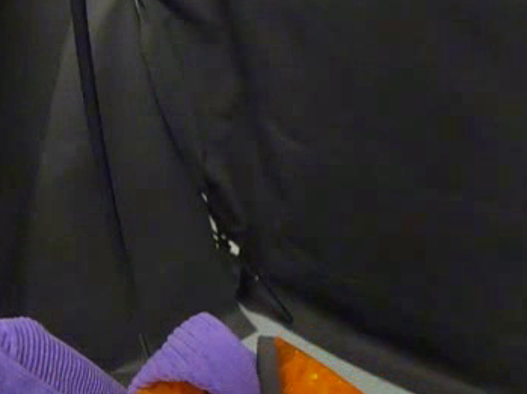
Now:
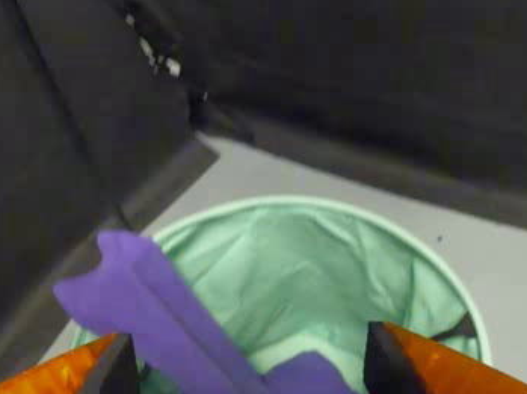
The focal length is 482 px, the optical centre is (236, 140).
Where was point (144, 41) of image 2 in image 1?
[212, 218]
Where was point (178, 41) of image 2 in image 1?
[243, 225]
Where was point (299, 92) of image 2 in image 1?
[344, 289]
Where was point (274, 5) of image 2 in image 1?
[338, 211]
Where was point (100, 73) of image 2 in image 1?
[167, 237]
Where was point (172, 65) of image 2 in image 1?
[233, 245]
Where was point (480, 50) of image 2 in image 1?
[515, 277]
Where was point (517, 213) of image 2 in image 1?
out of view
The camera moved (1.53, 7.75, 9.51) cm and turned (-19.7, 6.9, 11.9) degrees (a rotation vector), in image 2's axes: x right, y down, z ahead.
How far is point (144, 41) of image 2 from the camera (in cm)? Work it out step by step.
Match in image 1: (212, 218)
Lens distortion: too large to triangulate
Depth ≈ 98.1 cm
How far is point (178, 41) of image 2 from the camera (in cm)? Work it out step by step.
Match in image 1: (243, 225)
Lens distortion: too large to triangulate
Depth ≈ 96.0 cm
